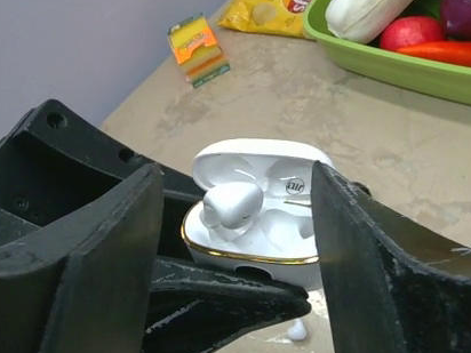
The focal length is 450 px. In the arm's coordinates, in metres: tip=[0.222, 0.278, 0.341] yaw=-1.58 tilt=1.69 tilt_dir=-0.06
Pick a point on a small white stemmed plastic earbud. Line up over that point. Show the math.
Small white stemmed plastic earbud: at (231, 203)
Spot straight below the gripper: (240, 181)
Gap right in the image ≈ -0.003 m
Gap up in the image ≈ -0.008 m
Image right, in the arm's axes = (cos(yaw), sin(yaw)) = (cos(-1.58), sin(-1.58)) = (-0.009, -1.000)
Image up, in the arm's axes = (-sin(yaw), cos(yaw)) = (1.000, -0.009)
Move = gap right * image right + gap up * image up = -0.003 * (-0.009, -1.000) + (-0.008) * (1.000, -0.009) = (-0.008, 0.003) m
Goal = tip + move = (0.222, 0.278) + (-0.008, 0.003) = (0.214, 0.281) m
Distance to move = sqrt((-0.008)^2 + 0.003^2) = 0.009 m
Lined up to begin with (within 0.02 m)? 0.009 < 0.02, so yes
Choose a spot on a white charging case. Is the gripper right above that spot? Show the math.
White charging case: at (279, 166)
Spot straight below the gripper: (240, 181)
Gap right in the image ≈ 0.014 m
Gap up in the image ≈ 0.001 m
Image right, in the arm's axes = (cos(yaw), sin(yaw)) = (cos(-1.58), sin(-1.58)) = (-0.009, -1.000)
Image up, in the arm's axes = (-sin(yaw), cos(yaw)) = (1.000, -0.009)
Move = gap right * image right + gap up * image up = 0.014 * (-0.009, -1.000) + 0.001 * (1.000, -0.009) = (0.001, -0.014) m
Goal = tip + move = (0.222, 0.278) + (0.001, -0.014) = (0.223, 0.264) m
Distance to move = sqrt(0.001^2 + (-0.014)^2) = 0.014 m
Lined up (within 0.02 m)? 0.014 < 0.02, so yes
